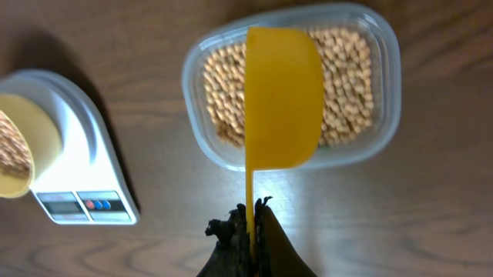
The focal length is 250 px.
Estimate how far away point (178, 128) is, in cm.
29.9
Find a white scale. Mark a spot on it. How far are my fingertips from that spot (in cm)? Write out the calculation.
Where the fingertips would meet: pixel (243, 228), depth: about 9.5 cm
White scale: pixel (81, 193), depth: about 34.0 cm
Ahead = object depth - fingertip depth = 34.0 - 9.5 = 24.5 cm
Right of the fingertips: about -22.3 cm
Down from the fingertips: about 4.3 cm
Distance = sqrt(ahead^2 + right^2 + down^2) = sqrt(24.5^2 + (-22.3)^2 + 4.3^2) = 33.4 cm
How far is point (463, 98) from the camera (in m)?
0.228
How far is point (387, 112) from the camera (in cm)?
18.2
